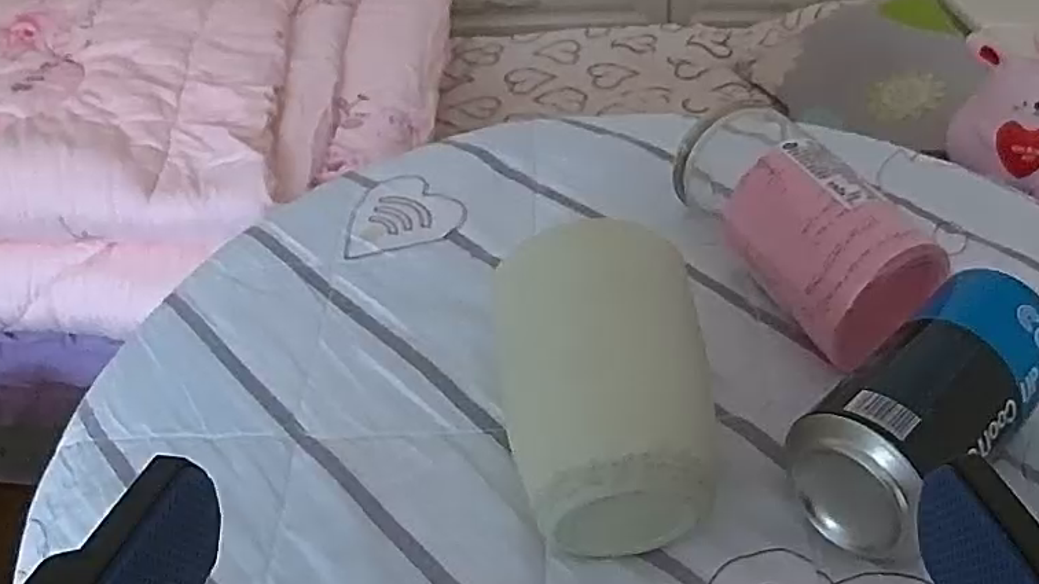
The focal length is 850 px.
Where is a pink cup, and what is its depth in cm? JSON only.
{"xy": [829, 248], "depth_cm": 32.7}
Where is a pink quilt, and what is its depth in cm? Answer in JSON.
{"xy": [112, 105], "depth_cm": 87.9}
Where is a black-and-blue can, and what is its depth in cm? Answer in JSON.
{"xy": [966, 371], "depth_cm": 26.2}
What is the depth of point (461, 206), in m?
0.436
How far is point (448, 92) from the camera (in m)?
1.424
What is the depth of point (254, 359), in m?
0.348
